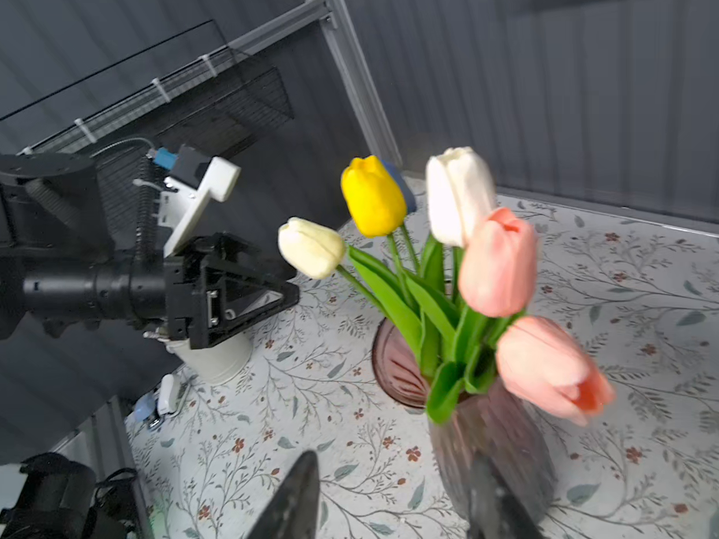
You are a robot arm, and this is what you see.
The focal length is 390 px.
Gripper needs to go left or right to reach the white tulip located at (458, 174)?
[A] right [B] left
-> [A]
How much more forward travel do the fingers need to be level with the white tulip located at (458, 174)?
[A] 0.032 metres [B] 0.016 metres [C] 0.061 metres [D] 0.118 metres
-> [D]
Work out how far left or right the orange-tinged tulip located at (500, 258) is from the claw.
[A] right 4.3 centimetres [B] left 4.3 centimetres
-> [A]
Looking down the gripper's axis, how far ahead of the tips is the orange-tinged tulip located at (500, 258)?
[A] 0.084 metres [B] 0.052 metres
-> [A]
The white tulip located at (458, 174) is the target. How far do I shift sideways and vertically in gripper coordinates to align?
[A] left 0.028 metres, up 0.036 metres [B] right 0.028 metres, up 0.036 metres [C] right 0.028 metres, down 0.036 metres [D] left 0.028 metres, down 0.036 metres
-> [B]
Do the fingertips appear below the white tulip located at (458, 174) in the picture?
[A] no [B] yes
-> [B]
